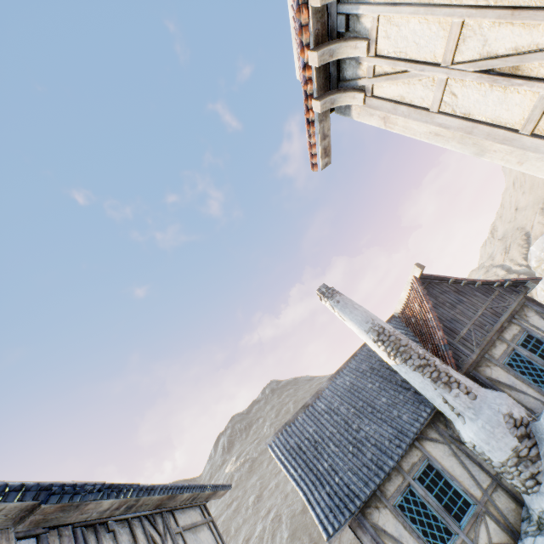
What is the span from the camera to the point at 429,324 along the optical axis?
9266mm

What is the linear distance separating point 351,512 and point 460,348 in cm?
559

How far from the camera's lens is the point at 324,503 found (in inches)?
287

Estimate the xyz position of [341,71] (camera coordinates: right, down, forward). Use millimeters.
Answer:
(933, -2697, 3664)

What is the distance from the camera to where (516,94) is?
2482mm

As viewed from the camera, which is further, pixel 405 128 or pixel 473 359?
pixel 473 359

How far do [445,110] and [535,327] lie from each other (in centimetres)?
932

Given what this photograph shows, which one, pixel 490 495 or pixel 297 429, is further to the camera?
pixel 297 429

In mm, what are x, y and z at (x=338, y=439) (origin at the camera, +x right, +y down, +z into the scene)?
(2160, 5407, 8805)

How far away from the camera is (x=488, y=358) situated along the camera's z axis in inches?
329

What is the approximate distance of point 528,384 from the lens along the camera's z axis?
777 cm

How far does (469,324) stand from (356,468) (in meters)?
5.73

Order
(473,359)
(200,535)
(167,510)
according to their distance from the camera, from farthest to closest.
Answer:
(473,359)
(200,535)
(167,510)

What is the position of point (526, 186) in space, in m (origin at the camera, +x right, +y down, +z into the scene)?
(52.00, -17.45, 55.56)

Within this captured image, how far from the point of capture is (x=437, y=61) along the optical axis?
9.11ft

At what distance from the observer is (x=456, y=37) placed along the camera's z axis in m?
2.53

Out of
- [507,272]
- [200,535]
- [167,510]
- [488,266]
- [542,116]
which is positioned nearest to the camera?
[542,116]

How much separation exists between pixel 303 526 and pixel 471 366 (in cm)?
3994

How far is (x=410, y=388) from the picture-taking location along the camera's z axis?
29.2 feet

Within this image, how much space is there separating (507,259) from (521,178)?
955 inches

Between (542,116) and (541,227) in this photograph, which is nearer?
(542,116)

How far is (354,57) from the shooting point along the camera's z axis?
336 centimetres

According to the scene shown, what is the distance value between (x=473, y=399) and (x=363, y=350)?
4618mm
